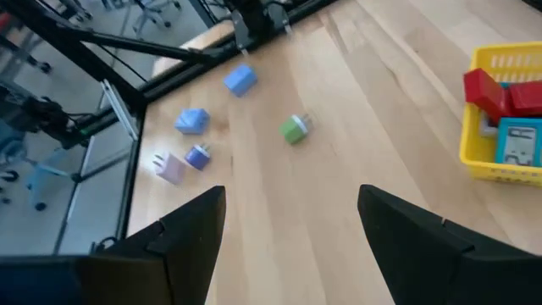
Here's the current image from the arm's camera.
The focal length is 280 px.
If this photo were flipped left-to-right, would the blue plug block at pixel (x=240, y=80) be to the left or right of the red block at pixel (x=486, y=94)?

Right.

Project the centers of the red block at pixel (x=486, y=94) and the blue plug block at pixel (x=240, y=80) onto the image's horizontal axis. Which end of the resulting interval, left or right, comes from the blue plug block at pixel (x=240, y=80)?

Left.

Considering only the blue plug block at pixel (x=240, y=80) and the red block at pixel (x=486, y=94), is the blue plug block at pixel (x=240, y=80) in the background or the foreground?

The background.

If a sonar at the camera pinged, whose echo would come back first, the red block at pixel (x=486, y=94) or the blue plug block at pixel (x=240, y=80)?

The red block.

